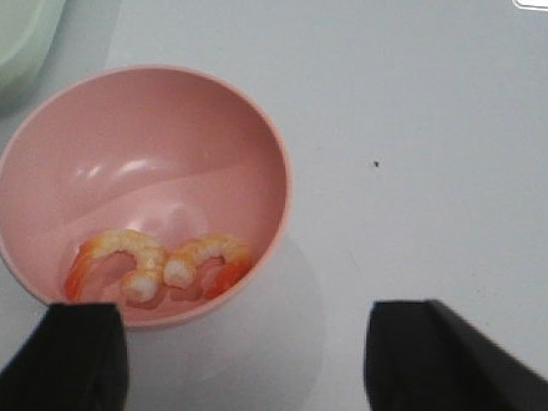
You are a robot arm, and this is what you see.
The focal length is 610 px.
Does pixel x=356, y=262 appear deeper in the image than pixel x=350, y=80? Answer yes or no. No
i need the depth for pixel x=417, y=1 About 41.6 cm
what depth is pixel x=526, y=72 at About 39.0 cm
What's the z-distance of pixel x=371, y=335 from the camera? About 11.0 cm
